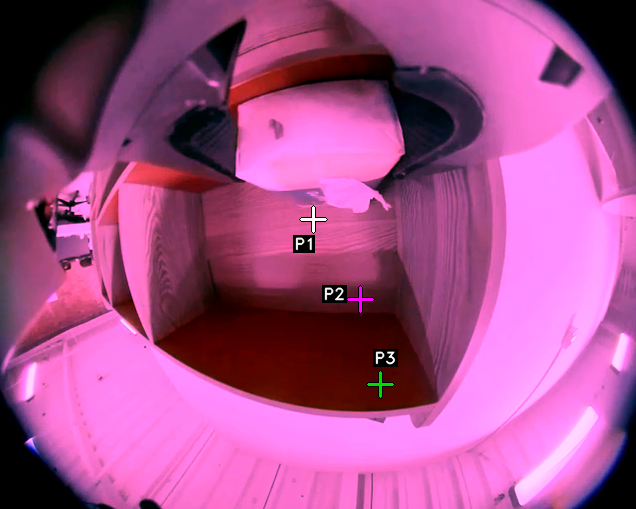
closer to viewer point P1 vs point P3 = point P3
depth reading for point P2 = 18.9 centimeters
